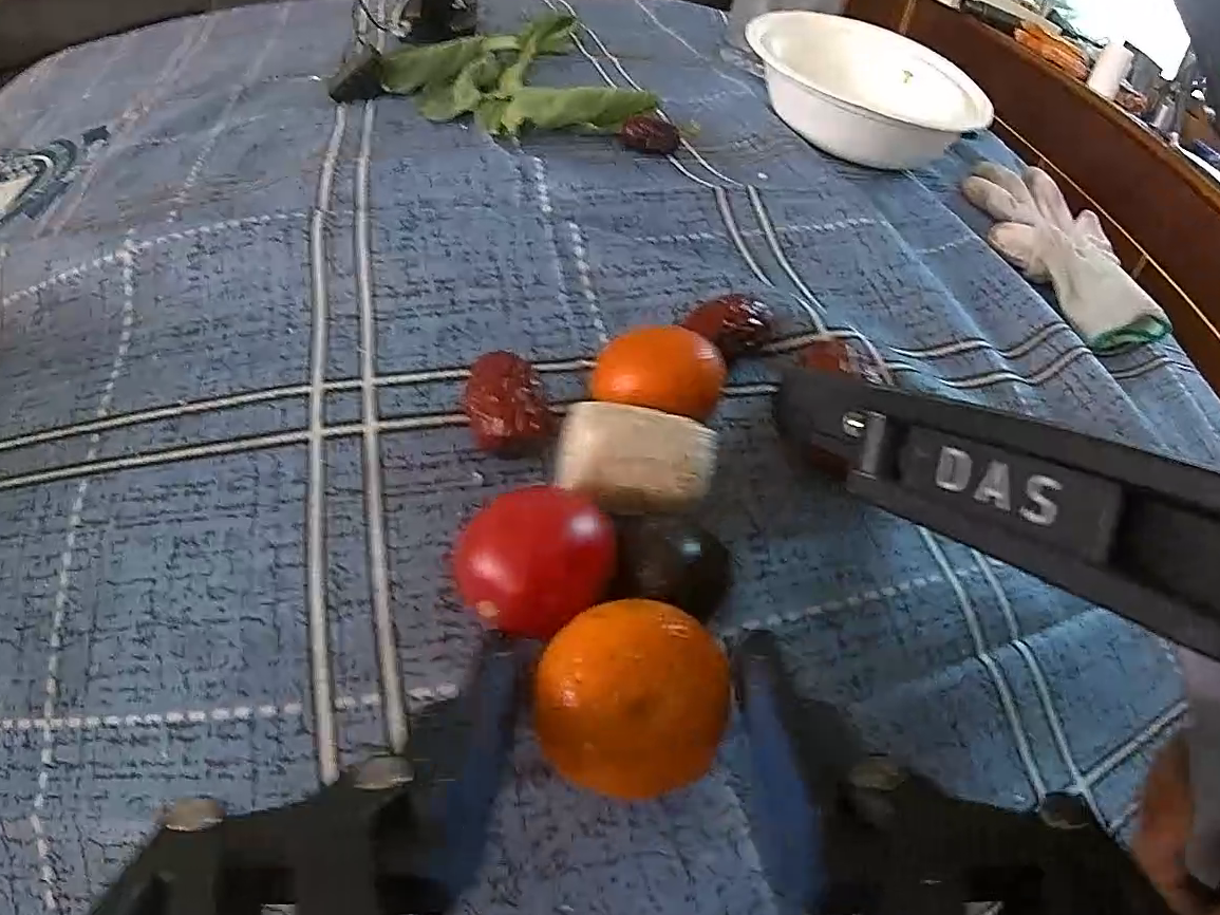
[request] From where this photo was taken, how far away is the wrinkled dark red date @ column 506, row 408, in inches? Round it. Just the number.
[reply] 6
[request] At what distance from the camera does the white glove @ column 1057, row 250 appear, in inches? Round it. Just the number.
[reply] 11
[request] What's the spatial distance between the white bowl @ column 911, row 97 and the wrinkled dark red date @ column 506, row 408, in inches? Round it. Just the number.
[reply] 14
